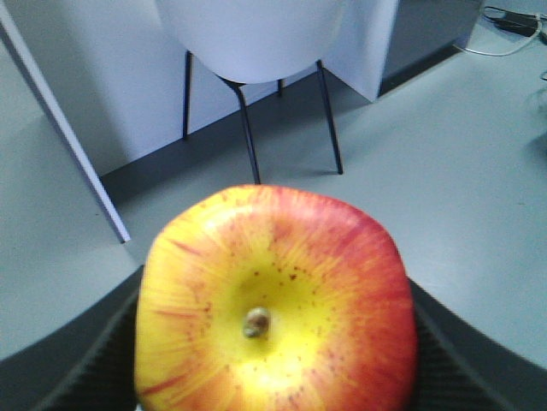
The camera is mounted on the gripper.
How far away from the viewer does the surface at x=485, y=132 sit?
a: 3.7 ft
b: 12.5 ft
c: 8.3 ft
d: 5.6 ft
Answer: d
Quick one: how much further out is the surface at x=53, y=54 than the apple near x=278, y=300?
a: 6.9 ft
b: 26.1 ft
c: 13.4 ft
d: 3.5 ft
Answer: d
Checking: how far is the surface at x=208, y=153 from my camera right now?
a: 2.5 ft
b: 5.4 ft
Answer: b
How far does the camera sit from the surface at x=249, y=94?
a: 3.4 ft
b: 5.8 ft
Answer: b
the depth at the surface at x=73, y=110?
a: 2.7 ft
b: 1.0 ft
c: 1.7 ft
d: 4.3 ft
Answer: d
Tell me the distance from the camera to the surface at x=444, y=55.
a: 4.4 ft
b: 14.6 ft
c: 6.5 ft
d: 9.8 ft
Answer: c
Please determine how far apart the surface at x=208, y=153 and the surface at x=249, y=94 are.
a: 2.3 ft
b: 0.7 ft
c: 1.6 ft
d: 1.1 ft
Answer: d
